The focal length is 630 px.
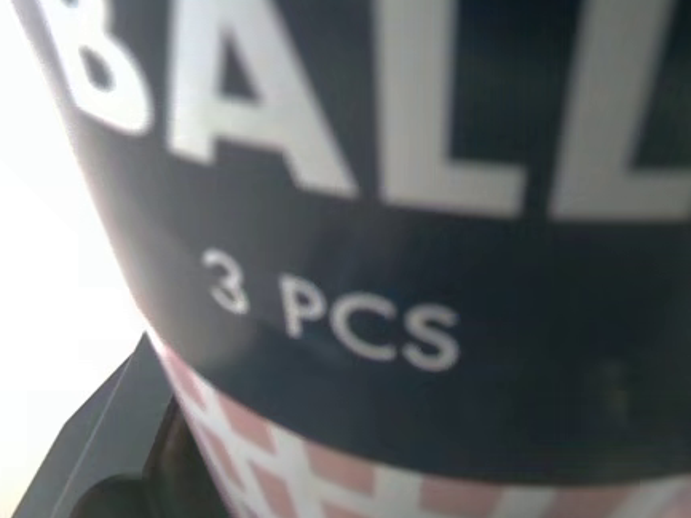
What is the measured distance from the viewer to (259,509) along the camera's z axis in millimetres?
57

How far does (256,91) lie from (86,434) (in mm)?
41

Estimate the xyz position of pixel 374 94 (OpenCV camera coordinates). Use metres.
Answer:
(0.002, -0.009, 0.034)

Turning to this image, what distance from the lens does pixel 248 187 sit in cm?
4.1

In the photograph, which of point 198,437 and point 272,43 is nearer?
point 272,43

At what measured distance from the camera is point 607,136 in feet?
0.108

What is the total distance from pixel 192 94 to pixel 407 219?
0.61 inches

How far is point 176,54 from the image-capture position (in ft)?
0.126

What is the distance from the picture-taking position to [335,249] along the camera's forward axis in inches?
1.62

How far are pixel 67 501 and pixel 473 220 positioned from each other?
1.74 inches

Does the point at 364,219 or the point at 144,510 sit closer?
the point at 364,219

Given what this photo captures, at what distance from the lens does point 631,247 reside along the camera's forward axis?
0.118 ft

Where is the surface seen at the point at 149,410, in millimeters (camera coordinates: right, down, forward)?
(-19, 15, 62)

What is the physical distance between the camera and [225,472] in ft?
0.189

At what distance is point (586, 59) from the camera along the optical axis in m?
0.031

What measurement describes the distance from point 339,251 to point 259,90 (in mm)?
11

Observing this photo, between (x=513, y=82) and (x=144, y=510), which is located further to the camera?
(x=144, y=510)

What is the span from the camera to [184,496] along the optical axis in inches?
2.47

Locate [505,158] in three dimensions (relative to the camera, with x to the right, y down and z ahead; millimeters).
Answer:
(9, -6, 34)
